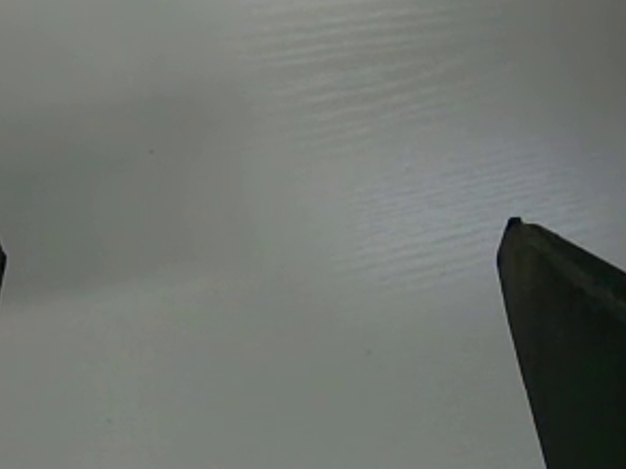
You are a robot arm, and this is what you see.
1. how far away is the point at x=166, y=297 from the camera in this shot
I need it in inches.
12.1
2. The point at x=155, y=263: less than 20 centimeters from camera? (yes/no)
no
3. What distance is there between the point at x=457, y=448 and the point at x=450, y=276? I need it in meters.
0.078
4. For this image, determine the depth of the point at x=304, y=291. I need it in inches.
12.5
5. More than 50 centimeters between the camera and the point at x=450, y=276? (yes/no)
no
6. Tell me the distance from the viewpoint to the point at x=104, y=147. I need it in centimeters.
28.0
